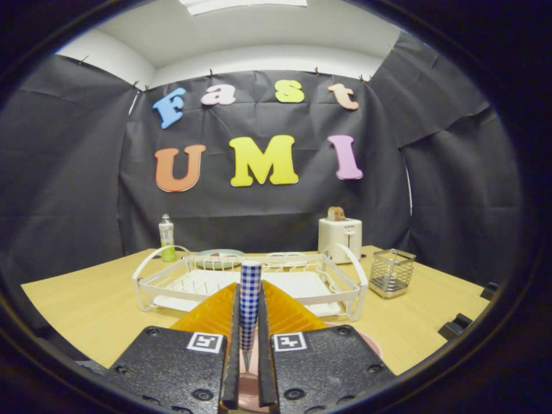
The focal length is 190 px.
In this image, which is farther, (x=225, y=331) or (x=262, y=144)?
(x=262, y=144)

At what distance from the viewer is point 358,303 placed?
0.773ft

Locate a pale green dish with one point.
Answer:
(220, 257)

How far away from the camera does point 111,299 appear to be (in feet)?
0.748

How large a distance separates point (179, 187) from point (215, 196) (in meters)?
0.210

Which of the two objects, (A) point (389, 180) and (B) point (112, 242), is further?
(A) point (389, 180)

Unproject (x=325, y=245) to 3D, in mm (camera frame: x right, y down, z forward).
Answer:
(192, 166, 684)

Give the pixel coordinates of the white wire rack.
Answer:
[153,290]

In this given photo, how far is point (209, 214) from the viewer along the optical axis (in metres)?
0.887

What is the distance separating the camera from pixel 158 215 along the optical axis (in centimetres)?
85.5

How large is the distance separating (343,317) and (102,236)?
1.142 metres

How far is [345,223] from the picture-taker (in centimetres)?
59.2

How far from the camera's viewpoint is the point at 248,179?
0.922 m

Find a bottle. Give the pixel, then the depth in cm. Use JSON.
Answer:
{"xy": [166, 237], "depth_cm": 58.8}

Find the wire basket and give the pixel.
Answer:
(391, 273)

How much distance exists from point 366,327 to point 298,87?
1.387 m

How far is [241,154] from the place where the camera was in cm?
93.0

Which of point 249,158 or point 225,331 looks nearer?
point 225,331

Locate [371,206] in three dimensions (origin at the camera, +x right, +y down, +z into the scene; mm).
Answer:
(545, -9, 949)

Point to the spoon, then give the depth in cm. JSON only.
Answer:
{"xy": [250, 299], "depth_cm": 10.5}

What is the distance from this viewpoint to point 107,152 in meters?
0.705

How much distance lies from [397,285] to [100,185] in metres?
1.335

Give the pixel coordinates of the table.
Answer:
[95, 305]
